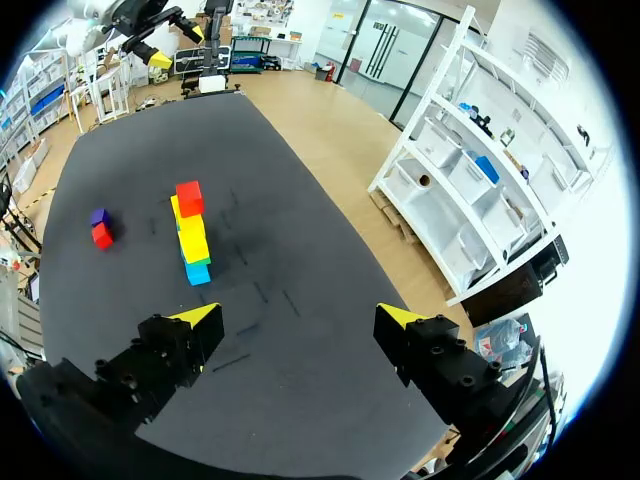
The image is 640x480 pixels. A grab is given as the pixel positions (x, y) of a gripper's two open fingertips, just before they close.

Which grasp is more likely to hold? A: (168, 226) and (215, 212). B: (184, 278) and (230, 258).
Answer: A

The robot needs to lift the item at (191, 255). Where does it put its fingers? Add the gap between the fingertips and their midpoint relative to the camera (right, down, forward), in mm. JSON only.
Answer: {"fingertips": [[171, 223], [212, 213]], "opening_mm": 54, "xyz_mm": [-142, -18, 234]}

